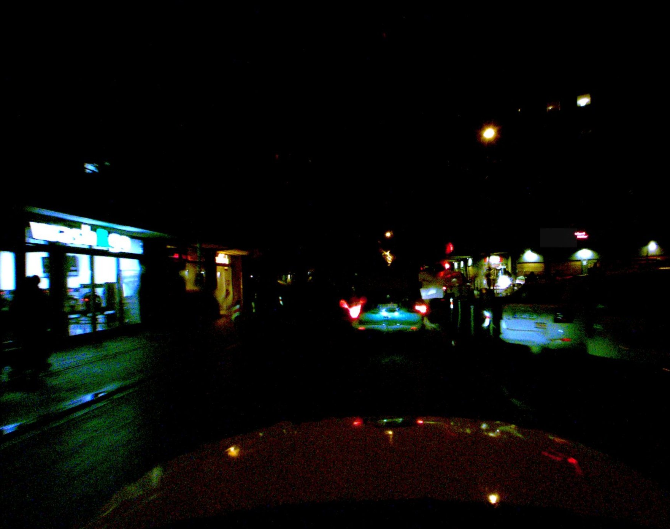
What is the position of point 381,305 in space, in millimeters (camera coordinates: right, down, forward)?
(1139, 971, 8757)

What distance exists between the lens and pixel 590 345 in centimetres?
387

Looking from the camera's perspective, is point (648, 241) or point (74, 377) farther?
point (648, 241)

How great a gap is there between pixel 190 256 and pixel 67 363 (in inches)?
323

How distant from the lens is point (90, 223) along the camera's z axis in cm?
1008

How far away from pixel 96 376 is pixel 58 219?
458cm

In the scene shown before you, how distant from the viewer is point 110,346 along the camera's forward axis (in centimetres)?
956

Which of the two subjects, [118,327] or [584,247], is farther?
[584,247]

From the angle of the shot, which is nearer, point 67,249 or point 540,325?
point 540,325

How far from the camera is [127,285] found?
1238 cm

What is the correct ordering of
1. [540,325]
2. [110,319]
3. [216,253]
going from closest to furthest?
[540,325], [110,319], [216,253]

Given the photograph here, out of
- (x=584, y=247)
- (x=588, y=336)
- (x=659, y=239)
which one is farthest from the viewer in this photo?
(x=584, y=247)

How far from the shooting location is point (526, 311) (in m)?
6.18

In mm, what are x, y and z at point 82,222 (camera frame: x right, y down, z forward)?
(-6098, -986, 9947)

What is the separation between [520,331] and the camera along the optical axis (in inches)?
244

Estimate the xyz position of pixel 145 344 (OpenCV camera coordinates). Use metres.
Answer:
(-4.66, 1.99, 9.85)

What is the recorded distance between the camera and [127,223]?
10.6 m

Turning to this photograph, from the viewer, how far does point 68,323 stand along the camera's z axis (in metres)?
7.37

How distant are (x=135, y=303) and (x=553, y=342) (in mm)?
12239

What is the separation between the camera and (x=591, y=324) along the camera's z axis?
3.93m

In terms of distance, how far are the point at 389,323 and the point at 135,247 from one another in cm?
891

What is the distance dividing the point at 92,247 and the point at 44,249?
1.02 m

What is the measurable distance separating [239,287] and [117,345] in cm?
1088
